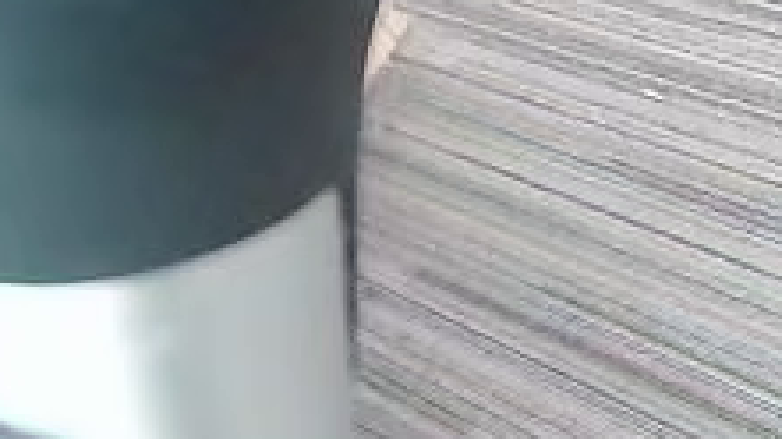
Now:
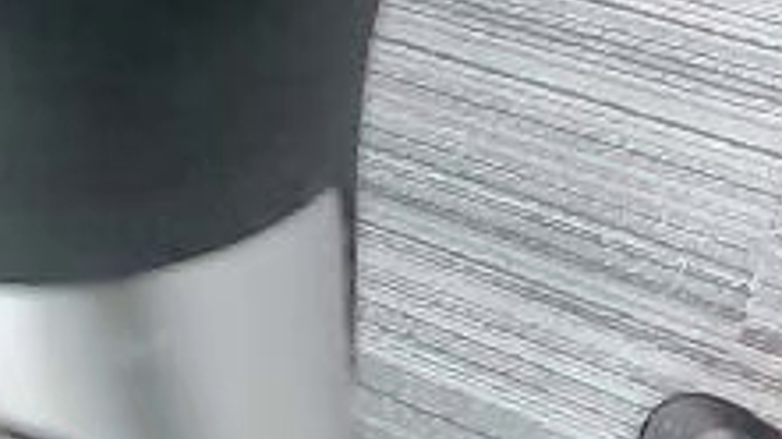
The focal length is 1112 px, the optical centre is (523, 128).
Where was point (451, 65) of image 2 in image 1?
[709, 258]
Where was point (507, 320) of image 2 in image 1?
out of view
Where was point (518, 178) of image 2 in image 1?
[765, 377]
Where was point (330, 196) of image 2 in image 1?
on the gripper
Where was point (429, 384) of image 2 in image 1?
out of view
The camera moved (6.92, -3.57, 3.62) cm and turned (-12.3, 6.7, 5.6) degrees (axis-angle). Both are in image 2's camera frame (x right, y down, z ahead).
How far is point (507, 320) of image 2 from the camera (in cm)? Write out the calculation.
Same point in image 1: out of view, so can't triangulate
Depth ≈ 59.6 cm
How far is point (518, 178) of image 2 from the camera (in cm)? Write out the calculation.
Same point in image 1: (765, 377)
Lens distortion: small
With the camera's turn undone = (765, 377) rotated by (12.3, -6.7, -5.6) degrees = (638, 115)
Shift in x = 638 - 518 = 120 px
Pixels from centre = 638 - 523 = 115 px
Depth = (focal length * move right - pixels from centre * move ahead) / shift = (1112 * 6.92 - 115 * 3.62) / 120 = (7695.04 - 416.3) / 120 = 7278.74 / 120 = 60.7 cm
